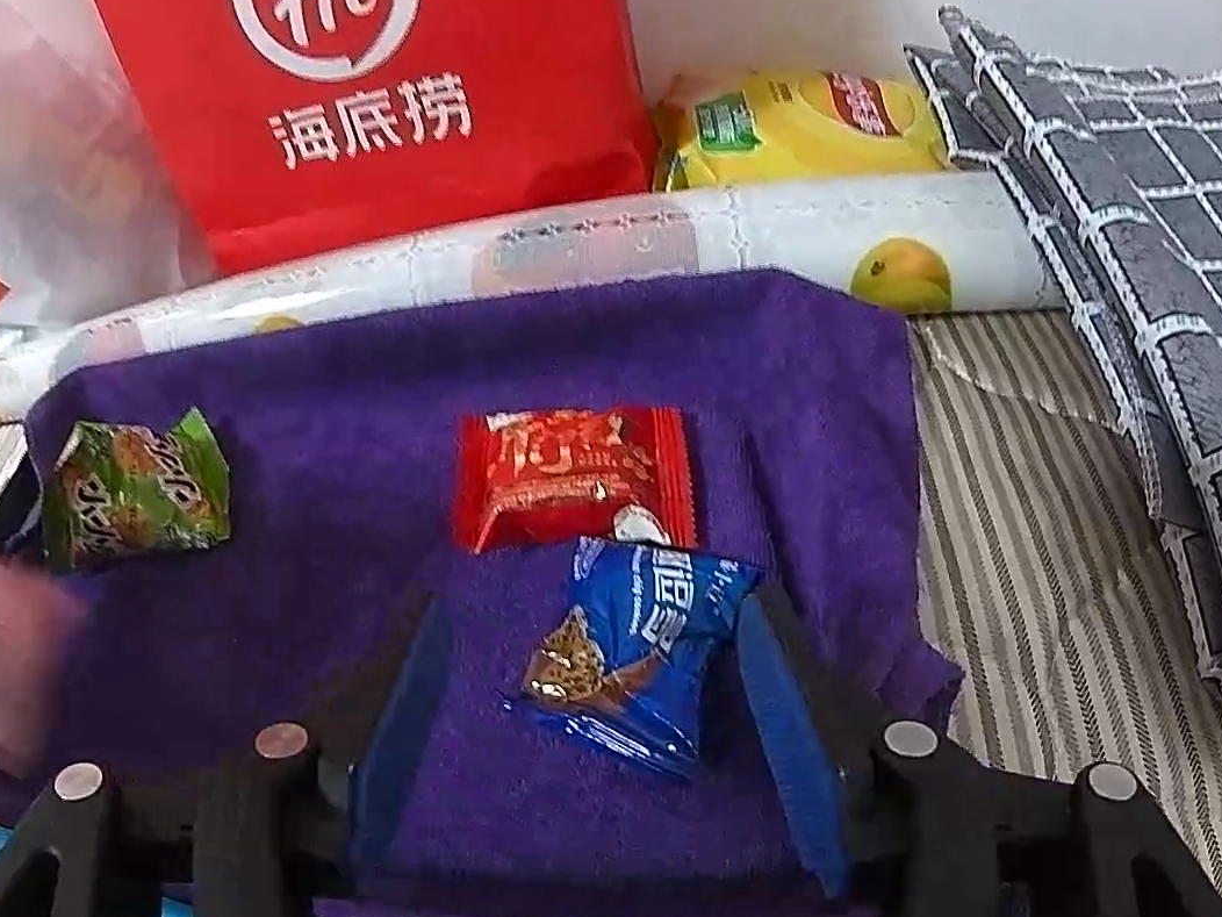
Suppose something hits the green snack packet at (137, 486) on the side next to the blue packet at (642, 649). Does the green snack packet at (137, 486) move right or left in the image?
left
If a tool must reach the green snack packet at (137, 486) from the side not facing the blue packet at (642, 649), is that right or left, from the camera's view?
left
